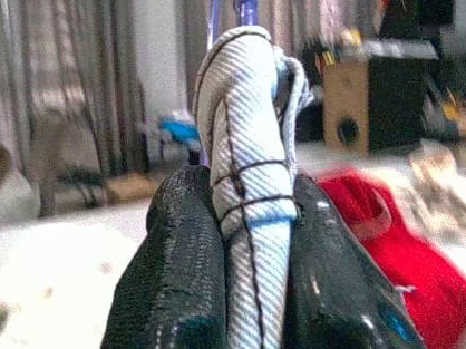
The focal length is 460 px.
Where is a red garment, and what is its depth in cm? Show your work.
Location: (443, 301)
Edges: (352, 170), (460, 334)
Span in pixels = sqrt((460 - 352)**2 + (334 - 170)**2) = 196 px
Real span ~ 24.9 cm
Distance from the camera = focal length * real span / span in pixels = 460 * 24.9 / 196 = 58.4 cm
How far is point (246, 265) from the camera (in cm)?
6.4
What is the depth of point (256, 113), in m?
0.076
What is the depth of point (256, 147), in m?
0.072
